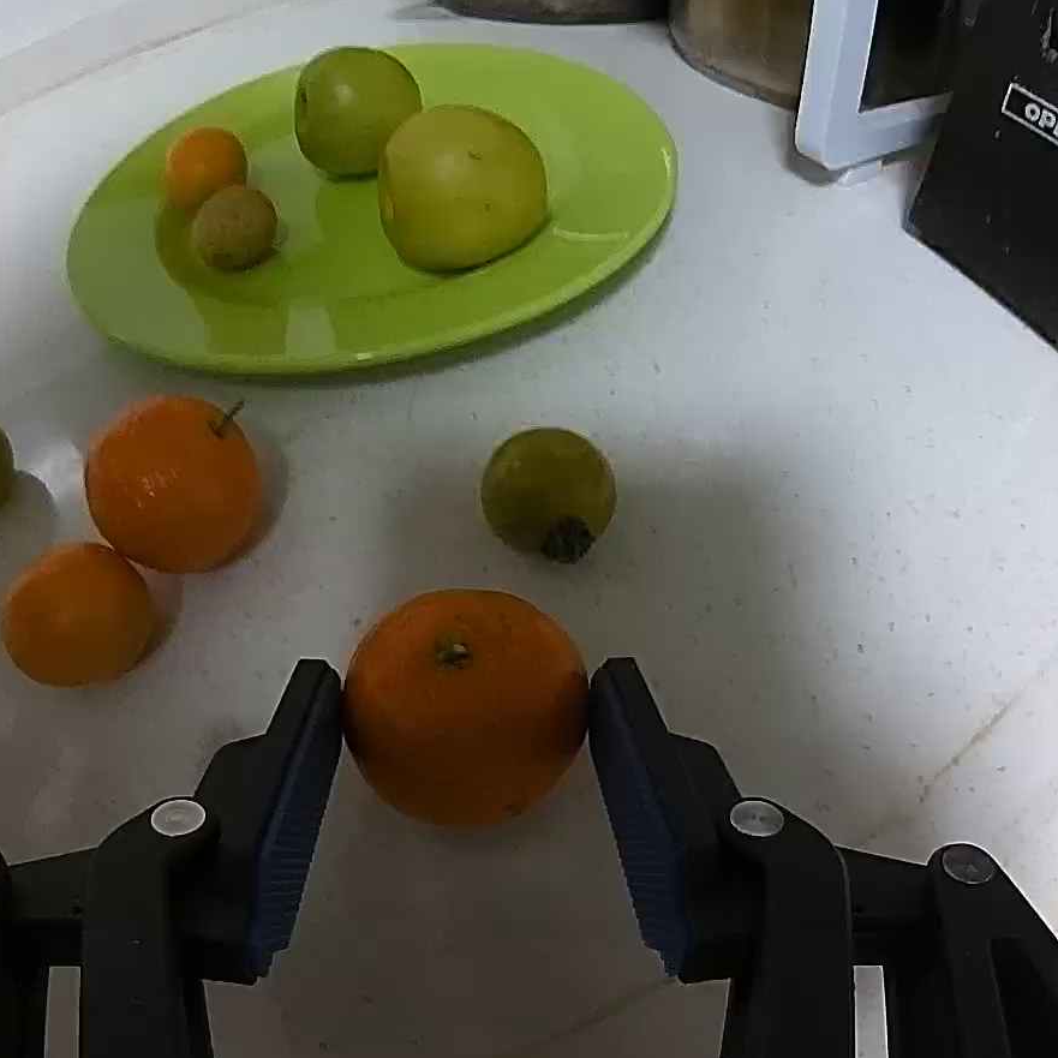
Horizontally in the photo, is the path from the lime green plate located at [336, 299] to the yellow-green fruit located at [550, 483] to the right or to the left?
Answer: right
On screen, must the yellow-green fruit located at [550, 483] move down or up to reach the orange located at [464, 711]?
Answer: down
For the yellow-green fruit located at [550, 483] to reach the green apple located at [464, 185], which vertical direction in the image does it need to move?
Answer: up
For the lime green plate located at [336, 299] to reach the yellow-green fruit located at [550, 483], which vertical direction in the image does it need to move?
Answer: down
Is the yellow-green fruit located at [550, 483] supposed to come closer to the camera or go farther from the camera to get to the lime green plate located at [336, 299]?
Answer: farther
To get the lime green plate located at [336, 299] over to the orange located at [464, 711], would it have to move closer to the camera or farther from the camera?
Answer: closer
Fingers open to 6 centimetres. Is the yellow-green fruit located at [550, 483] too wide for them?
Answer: no
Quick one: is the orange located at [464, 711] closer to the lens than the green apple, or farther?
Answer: closer
